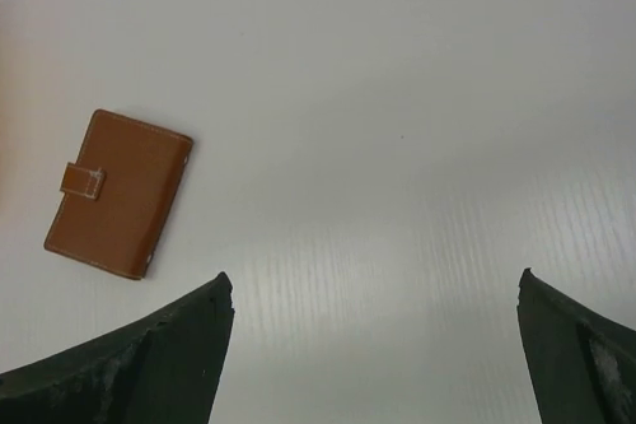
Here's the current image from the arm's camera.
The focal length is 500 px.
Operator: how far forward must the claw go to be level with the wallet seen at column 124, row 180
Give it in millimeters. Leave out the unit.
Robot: 159
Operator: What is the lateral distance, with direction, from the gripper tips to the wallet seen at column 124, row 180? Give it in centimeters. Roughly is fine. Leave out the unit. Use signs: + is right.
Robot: -18
